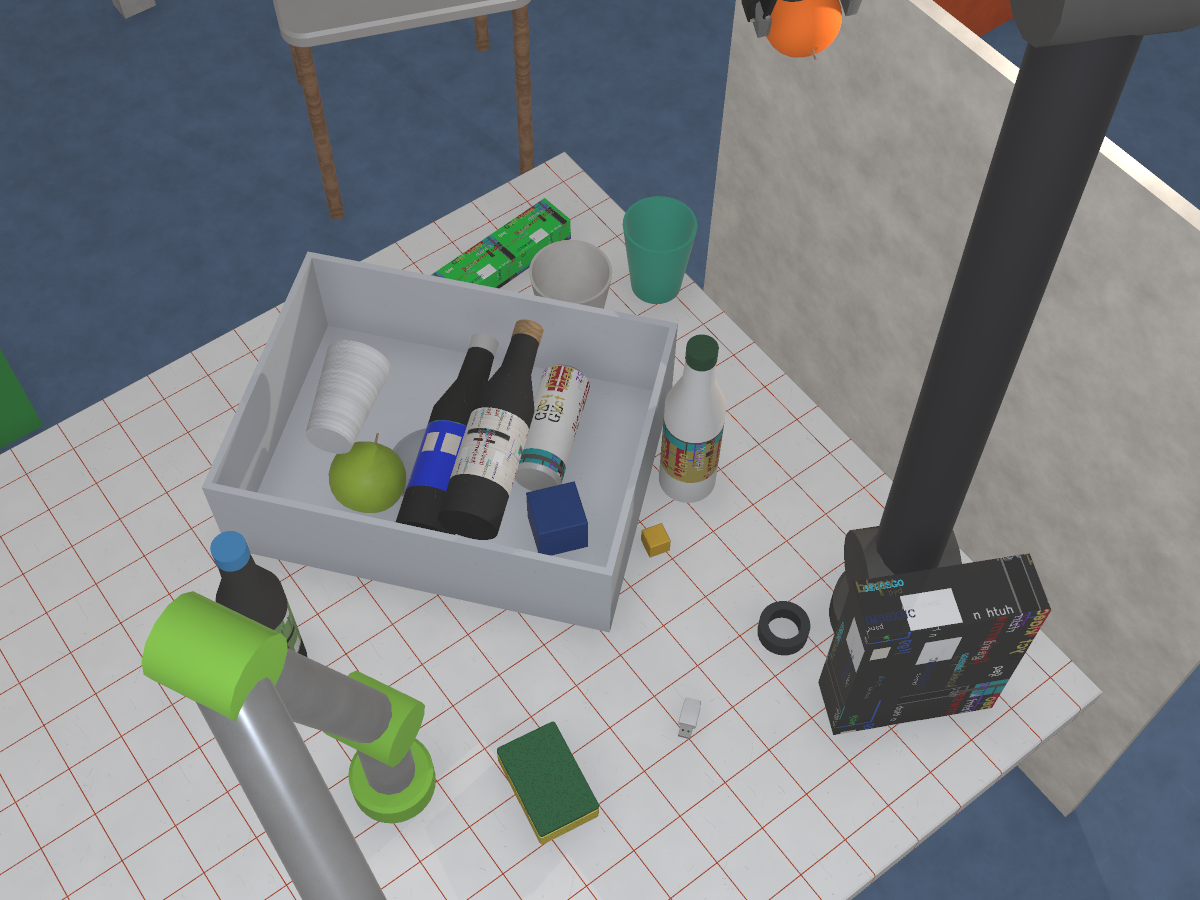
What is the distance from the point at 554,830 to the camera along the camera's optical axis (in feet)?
4.304

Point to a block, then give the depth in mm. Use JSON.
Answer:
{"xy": [655, 540], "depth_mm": 1476}

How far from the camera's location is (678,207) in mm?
1616

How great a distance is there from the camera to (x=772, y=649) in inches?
56.27

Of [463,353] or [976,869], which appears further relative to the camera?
[976,869]

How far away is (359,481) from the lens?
1.431 m

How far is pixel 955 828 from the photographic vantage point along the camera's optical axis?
2.194 metres

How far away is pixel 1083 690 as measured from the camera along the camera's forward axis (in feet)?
4.650

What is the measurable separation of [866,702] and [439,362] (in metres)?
0.603

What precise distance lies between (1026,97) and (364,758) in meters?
0.758

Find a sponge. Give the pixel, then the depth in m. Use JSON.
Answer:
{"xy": [548, 782], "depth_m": 1.332}

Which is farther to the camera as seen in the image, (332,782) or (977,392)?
(332,782)

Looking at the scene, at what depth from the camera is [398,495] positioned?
1459 mm

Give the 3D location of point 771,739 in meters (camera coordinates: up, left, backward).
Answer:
(-0.274, -0.163, -1.387)

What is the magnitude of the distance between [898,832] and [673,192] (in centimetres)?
176.2

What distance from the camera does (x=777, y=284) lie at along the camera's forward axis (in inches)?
82.38

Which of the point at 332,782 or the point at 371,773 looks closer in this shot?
the point at 371,773

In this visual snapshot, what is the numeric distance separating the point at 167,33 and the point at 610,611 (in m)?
2.194

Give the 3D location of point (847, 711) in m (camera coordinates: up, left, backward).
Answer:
(-0.240, -0.227, -1.342)
